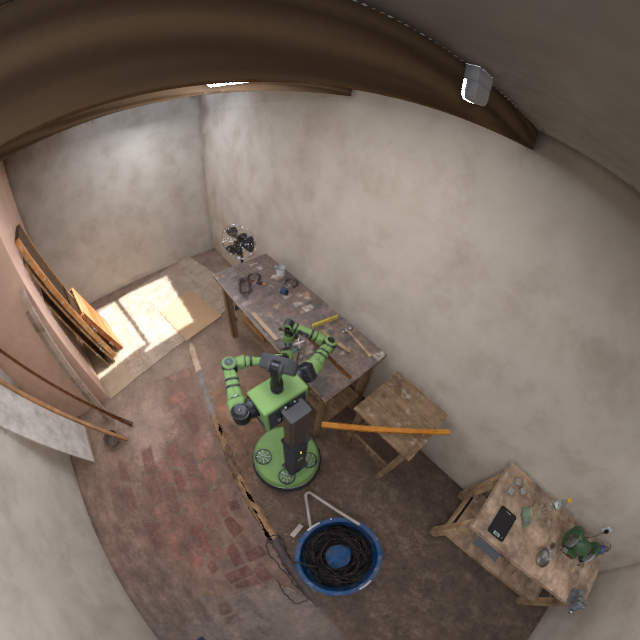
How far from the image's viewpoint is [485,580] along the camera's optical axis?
1.396 m

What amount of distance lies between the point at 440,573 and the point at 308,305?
2663 mm

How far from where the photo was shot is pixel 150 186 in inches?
119.25

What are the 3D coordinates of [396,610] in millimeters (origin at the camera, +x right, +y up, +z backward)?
(613, -2327, -1302)

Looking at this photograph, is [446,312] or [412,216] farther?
[446,312]

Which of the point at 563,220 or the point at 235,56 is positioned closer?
the point at 235,56

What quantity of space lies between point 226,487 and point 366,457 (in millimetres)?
1273

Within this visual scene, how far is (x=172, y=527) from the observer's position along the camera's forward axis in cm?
164.9

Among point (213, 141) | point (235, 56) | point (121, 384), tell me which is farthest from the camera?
point (213, 141)

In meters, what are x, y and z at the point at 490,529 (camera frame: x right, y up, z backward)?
(1.080, -1.327, -1.182)

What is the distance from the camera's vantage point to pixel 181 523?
5.556 feet

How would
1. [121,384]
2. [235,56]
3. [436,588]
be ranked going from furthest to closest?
[121,384]
[436,588]
[235,56]

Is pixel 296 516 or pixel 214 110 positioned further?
pixel 214 110

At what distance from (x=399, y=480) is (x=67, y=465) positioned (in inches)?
126.81

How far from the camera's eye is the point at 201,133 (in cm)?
302.5

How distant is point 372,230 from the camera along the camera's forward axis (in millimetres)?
1753

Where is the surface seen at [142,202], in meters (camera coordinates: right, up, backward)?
(-2.453, 1.624, -3.086)

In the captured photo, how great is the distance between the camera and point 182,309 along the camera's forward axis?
3.338 meters

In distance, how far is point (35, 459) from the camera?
1.210 m

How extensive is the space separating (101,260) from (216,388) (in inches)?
103.68

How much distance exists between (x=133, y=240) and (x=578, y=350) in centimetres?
481.4

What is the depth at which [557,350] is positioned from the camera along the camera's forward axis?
3.500 ft

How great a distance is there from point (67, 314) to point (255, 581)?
9.478 ft
